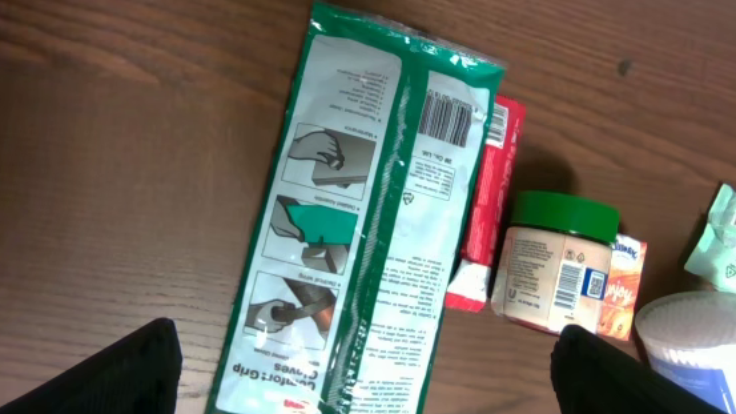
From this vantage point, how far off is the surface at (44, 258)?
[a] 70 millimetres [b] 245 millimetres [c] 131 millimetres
b
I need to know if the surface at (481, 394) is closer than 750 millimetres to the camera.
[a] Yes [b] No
a
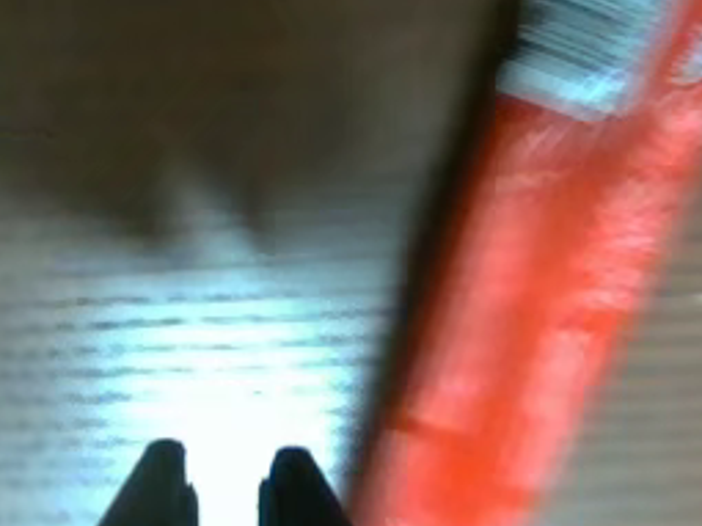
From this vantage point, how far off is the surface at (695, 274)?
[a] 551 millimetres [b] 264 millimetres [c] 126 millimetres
c
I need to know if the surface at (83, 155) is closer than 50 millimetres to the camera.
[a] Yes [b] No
b
